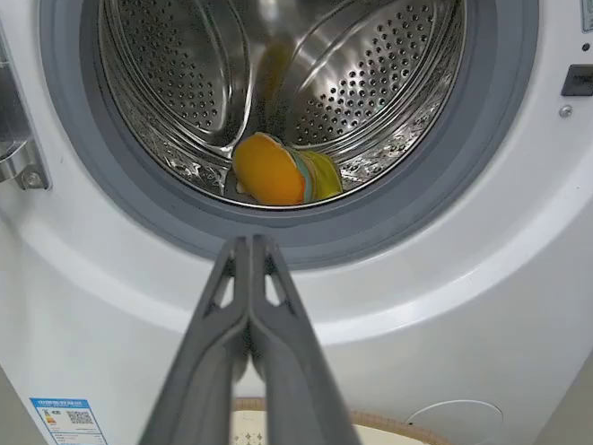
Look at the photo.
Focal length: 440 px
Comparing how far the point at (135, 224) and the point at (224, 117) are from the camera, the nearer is the point at (135, 224).
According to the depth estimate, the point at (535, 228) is 0.37 metres from the camera.
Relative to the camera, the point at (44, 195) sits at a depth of 0.35 metres.
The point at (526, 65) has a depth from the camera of 0.31 metres.
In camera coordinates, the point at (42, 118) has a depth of 0.31 metres.
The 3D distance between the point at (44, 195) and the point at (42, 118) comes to 0.07 metres.
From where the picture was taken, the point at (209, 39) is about 0.64 metres away.
